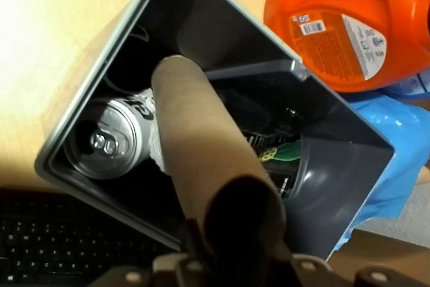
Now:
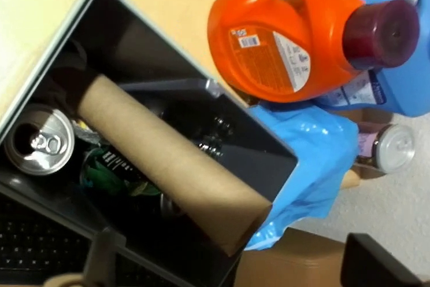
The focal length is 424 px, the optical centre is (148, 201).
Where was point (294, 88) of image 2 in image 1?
[365, 75]
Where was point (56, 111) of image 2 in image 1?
[118, 107]
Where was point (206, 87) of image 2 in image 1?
[291, 68]
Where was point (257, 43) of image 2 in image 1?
[322, 28]
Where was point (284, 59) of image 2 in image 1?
[354, 45]
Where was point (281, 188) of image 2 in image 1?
[373, 184]
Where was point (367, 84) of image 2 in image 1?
out of view
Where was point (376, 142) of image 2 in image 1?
out of view
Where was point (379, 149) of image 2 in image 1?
out of view
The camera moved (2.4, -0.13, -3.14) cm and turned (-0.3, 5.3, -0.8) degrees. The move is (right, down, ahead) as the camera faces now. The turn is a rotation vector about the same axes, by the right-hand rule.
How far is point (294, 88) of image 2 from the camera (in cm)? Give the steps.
Match in image 1: (365, 75)
Lens distortion: small
With the camera's turn undone = (365, 75) rotated by (0.3, -5.3, 0.8) degrees = (320, 81)
Parallax in x = 320 - 294 = 26 px
Pixels from centre = 320 - 148 = 172 px
Depth = (focal length * move right - pixels from centre * move ahead) / parallax = (424 * 2.4 - 172 * (-3.14)) / 26 = (1017.6 - (-540.08)) / 26 = 1557.68 / 26 = 59.9 cm
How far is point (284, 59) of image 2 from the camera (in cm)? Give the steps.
Match in image 1: (354, 45)
Lens distortion: small
With the camera's turn undone = (354, 45) rotated by (0.3, -5.3, 0.8) degrees = (310, 51)
Parallax in x = 310 - 284 = 26 px
Pixels from centre = 310 - 148 = 162 px
Depth = (focal length * move right - pixels from centre * move ahead) / parallax = (424 * 2.4 - 162 * (-3.14)) / 26 = (1017.6 - (-508.68)) / 26 = 1526.28 / 26 = 58.7 cm
